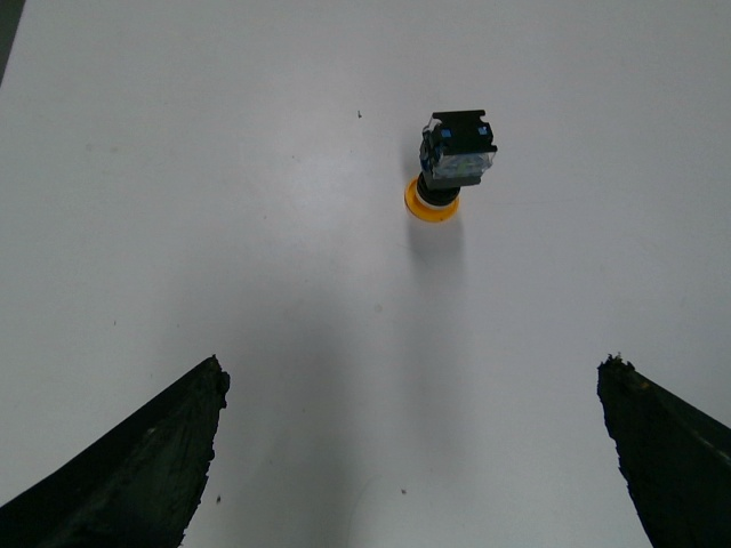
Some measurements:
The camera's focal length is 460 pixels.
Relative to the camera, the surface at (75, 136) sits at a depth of 0.30 metres.
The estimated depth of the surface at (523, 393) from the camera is 0.27 metres.
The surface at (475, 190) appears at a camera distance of 0.32 metres.
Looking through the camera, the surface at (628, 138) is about 0.37 metres away.
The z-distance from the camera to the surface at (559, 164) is 0.34 metres.
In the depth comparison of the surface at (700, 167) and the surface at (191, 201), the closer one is the surface at (191, 201).
